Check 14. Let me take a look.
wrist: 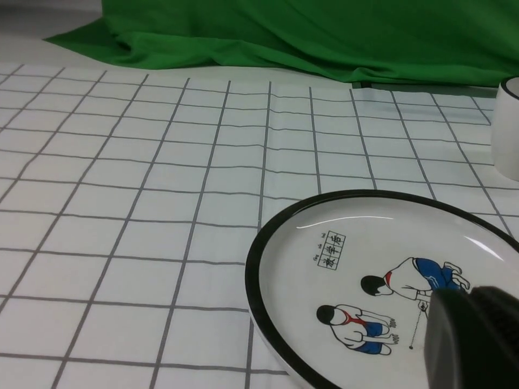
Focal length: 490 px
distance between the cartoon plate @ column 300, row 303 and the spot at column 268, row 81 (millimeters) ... 355
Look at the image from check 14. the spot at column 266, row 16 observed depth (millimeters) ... 596
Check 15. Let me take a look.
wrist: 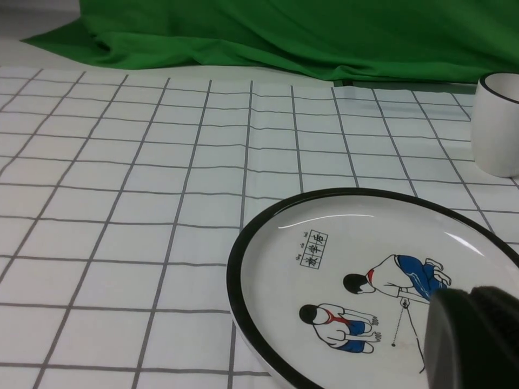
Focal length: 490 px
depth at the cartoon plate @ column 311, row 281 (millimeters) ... 300
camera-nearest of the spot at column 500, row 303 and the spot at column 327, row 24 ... spot at column 500, row 303
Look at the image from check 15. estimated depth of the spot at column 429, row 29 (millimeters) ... 585
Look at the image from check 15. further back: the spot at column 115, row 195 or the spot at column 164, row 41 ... spot at column 164, row 41
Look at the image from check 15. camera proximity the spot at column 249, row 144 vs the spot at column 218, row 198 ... spot at column 218, row 198
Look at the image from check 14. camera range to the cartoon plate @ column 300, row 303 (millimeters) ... 285
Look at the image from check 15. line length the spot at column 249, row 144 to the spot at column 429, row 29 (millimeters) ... 297
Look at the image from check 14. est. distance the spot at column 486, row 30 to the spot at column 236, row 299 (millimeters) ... 474
